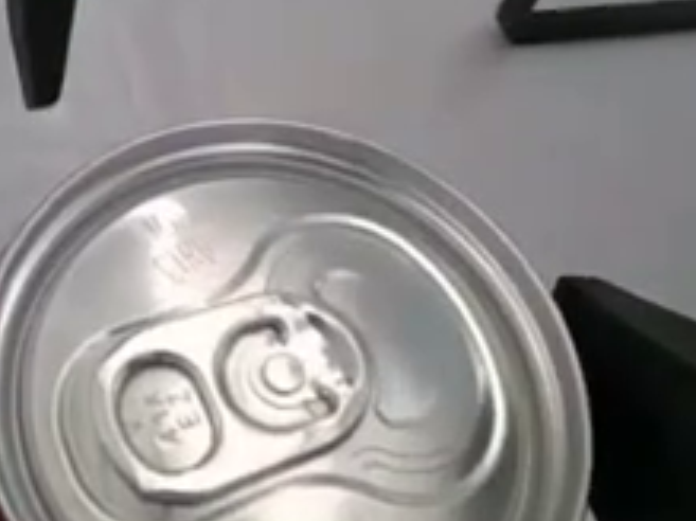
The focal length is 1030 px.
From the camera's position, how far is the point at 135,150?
8.6 cm

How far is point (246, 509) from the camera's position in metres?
0.077

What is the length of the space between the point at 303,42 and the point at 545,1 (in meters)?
0.072

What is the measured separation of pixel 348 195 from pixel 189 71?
16.9 cm

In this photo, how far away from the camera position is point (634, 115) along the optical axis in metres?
0.280

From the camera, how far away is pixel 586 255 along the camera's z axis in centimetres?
25.4

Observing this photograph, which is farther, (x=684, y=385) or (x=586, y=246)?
(x=586, y=246)

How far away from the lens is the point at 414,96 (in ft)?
0.868

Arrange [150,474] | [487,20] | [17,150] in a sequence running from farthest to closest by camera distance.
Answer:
[487,20] > [17,150] > [150,474]

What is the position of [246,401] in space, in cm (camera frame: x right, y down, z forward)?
(-0.8, 1.1, 8.0)

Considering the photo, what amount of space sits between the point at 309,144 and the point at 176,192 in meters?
0.013

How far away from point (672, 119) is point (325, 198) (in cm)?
21.2

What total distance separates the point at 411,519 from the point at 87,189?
1.44 inches

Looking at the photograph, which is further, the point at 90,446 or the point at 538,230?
the point at 538,230

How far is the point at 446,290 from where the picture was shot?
8.9cm

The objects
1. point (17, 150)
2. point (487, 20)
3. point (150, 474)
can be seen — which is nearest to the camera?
point (150, 474)

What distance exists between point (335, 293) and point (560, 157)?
7.50 inches

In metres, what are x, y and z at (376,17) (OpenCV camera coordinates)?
(0.007, -0.065, 0.275)

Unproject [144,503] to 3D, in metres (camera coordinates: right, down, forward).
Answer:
(-0.015, 0.018, 0.076)

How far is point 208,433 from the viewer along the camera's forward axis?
0.078 metres

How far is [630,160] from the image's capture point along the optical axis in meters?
0.272

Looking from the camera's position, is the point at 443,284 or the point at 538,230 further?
the point at 538,230

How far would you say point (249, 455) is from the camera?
0.078 meters
